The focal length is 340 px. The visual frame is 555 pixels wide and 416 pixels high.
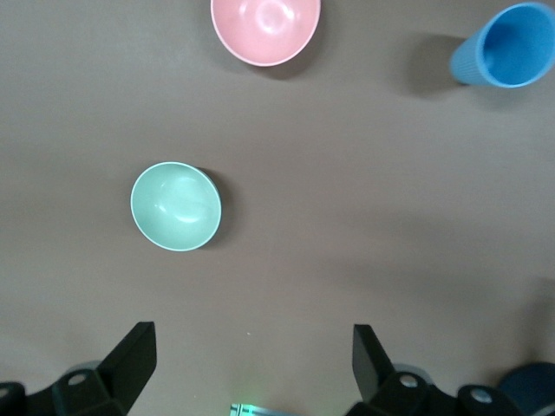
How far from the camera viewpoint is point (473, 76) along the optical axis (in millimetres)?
408

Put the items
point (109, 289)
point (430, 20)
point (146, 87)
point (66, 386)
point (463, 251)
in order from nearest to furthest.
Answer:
point (66, 386), point (430, 20), point (146, 87), point (463, 251), point (109, 289)

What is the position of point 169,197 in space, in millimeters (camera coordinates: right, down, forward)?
(-178, -20, 542)

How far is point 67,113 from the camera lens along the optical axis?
521mm

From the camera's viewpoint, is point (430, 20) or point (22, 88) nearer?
point (430, 20)

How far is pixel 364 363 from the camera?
12.7 centimetres

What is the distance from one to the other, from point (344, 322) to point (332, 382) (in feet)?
0.423

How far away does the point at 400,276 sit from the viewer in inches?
21.76

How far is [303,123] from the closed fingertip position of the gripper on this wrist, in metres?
0.388

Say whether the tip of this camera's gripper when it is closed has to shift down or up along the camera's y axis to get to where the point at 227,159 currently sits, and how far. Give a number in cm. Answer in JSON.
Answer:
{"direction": "up", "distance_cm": 13.8}

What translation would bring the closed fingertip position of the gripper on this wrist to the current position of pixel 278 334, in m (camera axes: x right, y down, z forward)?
(0.009, 0.163, 0.434)

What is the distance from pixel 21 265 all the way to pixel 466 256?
0.767 metres

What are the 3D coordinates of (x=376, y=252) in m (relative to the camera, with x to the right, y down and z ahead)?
(0.158, 0.070, 0.545)

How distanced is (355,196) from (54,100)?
493 millimetres

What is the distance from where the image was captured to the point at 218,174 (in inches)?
20.91

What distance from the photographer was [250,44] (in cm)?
45.9

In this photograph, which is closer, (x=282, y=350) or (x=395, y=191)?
(x=395, y=191)

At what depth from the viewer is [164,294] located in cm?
59.3

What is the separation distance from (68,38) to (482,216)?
68.2cm

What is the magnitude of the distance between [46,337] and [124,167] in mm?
381

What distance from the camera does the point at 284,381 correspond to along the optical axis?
0.624m

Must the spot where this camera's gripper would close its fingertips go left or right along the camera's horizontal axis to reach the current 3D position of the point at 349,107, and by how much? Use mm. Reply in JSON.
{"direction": "right", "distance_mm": 113}

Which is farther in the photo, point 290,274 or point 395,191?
point 290,274

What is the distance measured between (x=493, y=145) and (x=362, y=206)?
0.686ft

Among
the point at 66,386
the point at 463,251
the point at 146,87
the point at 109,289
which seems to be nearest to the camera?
the point at 66,386

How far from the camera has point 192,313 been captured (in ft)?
1.966

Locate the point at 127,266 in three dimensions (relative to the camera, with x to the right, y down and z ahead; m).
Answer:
(-0.267, 0.100, 0.585)
